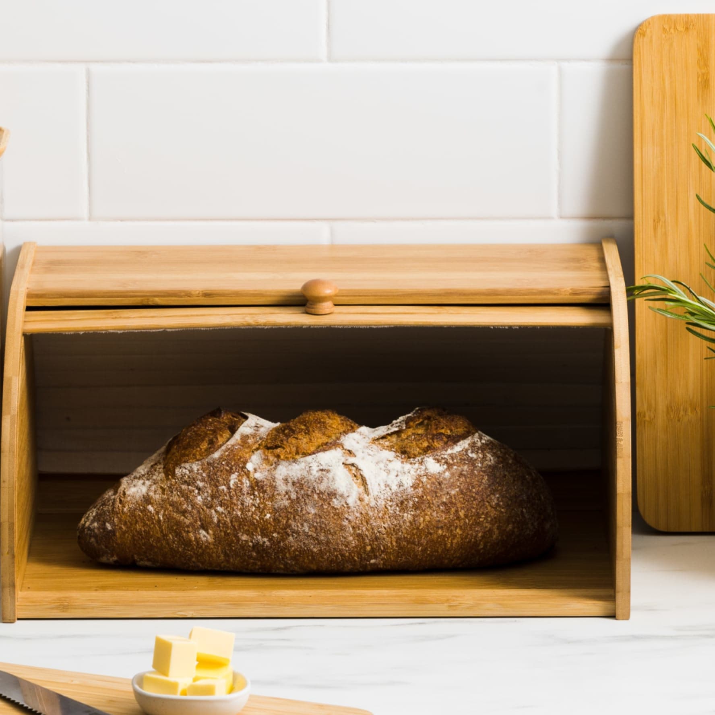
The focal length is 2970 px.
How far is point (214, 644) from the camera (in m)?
1.763
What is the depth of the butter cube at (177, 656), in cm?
175.4
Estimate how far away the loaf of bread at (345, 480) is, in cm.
197.3
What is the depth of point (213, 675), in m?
1.761
